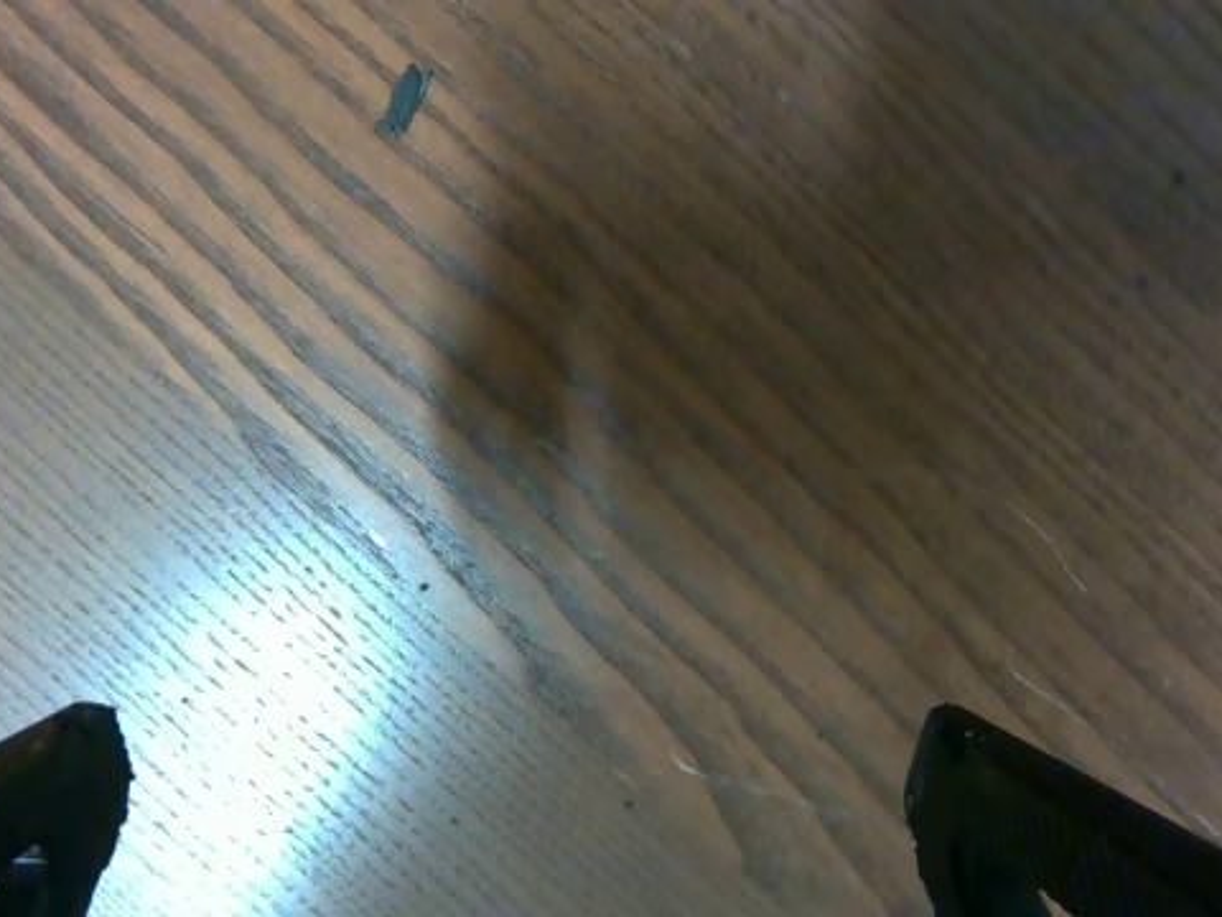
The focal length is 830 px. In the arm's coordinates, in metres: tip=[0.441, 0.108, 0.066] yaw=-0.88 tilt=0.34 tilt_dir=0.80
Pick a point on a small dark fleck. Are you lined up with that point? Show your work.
Small dark fleck: at (408, 92)
Where the gripper would land: (511, 574)
Gap right in the picture ≈ -0.021 m
Gap up in the picture ≈ 0.098 m
Picture right, in the arm's axes = (cos(yaw), sin(yaw)) = (cos(-0.88), sin(-0.88)) = (0.637, -0.771)
Picture up, in the arm's axes = (-sin(yaw), cos(yaw)) = (0.771, 0.637)
Move = gap right × picture right + gap up × picture up = -0.021 × (0.637, -0.771) + 0.098 × (0.771, 0.637) = (0.062, 0.079) m
Target = tip + move = (0.441, 0.108) + (0.062, 0.079) = (0.503, 0.187) m
Length of the move = √(0.062² + 0.079²) = 0.100 m
Lined up (within 0.02 m)? 0.100 ≥ 0.02, so no
